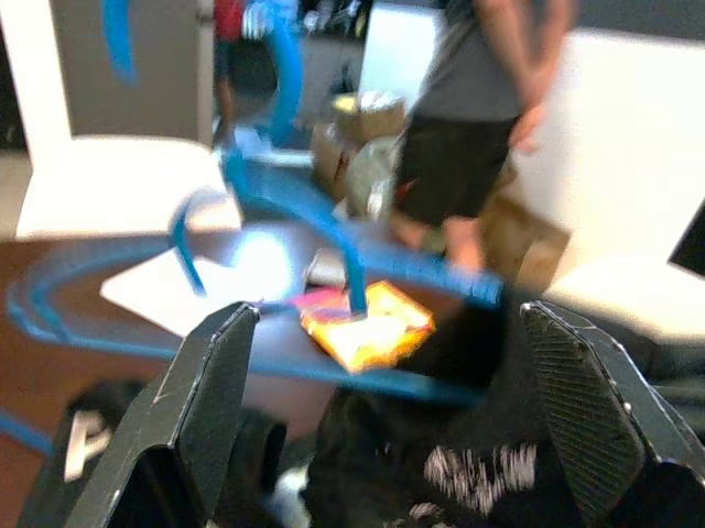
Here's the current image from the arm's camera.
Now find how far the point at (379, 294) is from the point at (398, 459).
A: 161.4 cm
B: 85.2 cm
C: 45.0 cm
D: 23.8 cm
D
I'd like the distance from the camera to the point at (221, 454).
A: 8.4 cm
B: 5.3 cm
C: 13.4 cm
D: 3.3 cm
A
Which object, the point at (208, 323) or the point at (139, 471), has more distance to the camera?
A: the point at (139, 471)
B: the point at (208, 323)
B
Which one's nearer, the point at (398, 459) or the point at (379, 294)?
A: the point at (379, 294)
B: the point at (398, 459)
B
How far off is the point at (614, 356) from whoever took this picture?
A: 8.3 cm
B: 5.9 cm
A
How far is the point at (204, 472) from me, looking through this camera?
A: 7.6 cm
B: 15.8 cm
A
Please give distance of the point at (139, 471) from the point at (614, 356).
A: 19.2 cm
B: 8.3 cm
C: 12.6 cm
B
